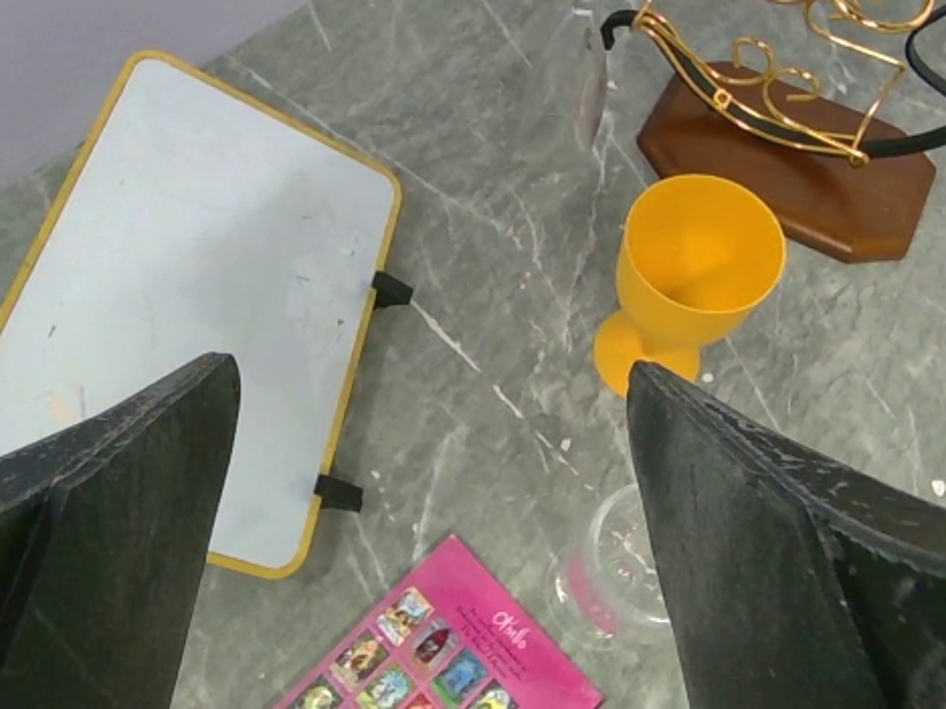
**sideways offset the booklet near (447, 671) vs gripper**
0.004 m right.

**Say the depth of the booklet near (447, 671).**
0.464 m.

